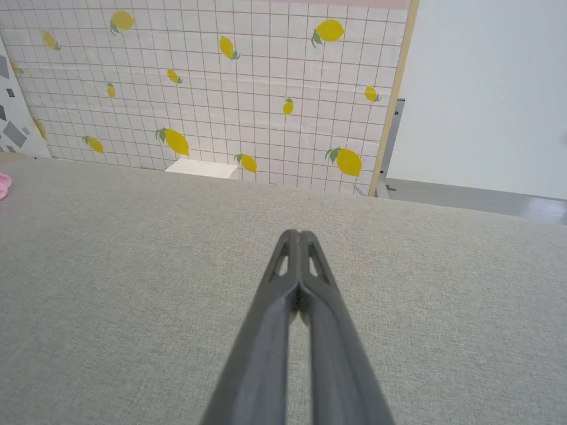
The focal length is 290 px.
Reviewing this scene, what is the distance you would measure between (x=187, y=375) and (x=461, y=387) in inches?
7.97

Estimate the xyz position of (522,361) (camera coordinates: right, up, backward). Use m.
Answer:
(0.193, -0.121, -0.226)

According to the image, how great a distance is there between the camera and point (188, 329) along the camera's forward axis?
0.243 meters

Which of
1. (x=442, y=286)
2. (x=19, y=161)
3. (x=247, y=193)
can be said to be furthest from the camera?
(x=19, y=161)

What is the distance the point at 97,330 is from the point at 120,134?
0.990 metres

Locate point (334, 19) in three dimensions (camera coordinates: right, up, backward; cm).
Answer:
(13.0, 49.1, -73.0)

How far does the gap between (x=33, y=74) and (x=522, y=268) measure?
1.408m

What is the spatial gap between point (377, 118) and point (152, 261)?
746mm

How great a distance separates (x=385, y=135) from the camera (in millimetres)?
859

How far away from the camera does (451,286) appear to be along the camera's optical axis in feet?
0.953

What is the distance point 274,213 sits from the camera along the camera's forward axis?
390 mm

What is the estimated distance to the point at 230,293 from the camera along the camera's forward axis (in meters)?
0.273

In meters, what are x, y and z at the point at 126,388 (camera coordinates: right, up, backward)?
(-0.112, -0.126, -0.206)

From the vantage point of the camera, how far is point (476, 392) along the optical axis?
0.207 meters

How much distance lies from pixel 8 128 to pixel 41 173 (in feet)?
3.245

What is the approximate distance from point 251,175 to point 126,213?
65.8 cm

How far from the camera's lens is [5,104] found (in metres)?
1.062

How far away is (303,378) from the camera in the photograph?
21.0 centimetres

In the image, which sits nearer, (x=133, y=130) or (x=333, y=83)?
(x=333, y=83)

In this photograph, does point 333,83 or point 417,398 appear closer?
point 417,398

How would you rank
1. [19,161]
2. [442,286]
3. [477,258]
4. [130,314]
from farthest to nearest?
[19,161], [477,258], [442,286], [130,314]

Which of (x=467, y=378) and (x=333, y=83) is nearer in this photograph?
(x=467, y=378)

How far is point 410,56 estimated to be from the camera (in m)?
0.877
